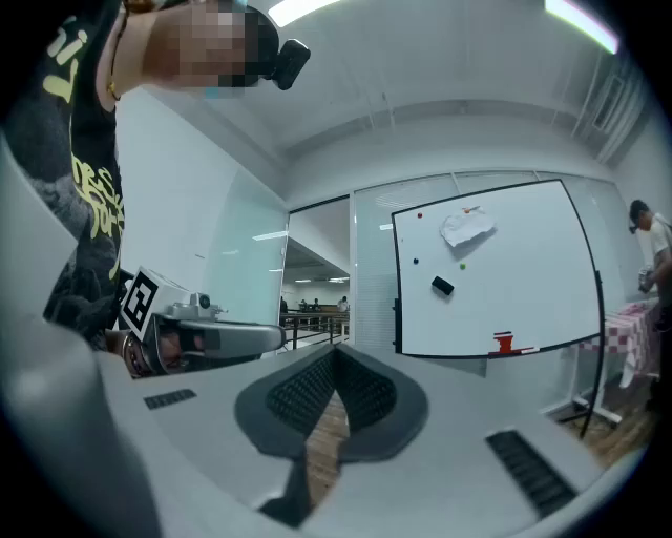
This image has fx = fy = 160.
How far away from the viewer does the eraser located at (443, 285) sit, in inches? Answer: 27.3
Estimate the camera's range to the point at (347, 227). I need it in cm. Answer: 189.2
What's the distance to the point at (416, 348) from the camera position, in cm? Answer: 71.0
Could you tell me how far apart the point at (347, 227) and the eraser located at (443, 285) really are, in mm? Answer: 1382
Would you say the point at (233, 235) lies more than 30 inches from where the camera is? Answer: Yes
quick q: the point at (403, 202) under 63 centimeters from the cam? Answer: No
